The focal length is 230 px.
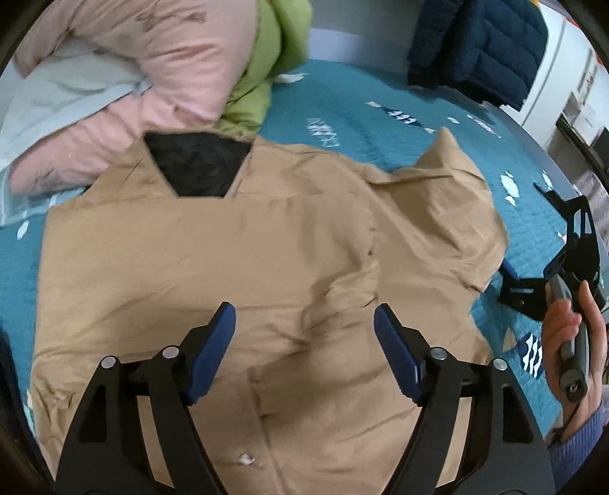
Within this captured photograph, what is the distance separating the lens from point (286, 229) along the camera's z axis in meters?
0.19

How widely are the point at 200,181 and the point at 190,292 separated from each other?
0.12 m

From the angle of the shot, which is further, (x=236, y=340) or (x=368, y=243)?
(x=368, y=243)

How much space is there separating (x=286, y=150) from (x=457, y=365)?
24.6 cm

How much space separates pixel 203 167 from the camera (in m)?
0.22

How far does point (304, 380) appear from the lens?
0.13 metres

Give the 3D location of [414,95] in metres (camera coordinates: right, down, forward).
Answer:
(0.324, -0.442, 0.526)

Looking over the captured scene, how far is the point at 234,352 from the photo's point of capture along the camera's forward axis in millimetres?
133

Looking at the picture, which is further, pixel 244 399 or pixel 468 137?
pixel 468 137

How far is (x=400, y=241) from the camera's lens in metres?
0.19

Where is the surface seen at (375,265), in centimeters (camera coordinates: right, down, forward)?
(5.7, 1.7, 18.0)

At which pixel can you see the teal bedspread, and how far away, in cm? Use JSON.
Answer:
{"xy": [343, 99], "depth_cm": 39.6}

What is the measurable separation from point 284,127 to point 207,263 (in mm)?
235

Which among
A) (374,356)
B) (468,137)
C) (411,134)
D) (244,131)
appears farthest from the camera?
(468,137)

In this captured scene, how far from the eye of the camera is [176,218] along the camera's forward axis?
16.6cm

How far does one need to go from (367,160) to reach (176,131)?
23.7cm

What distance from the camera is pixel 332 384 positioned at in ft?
0.42

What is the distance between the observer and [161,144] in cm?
19.8
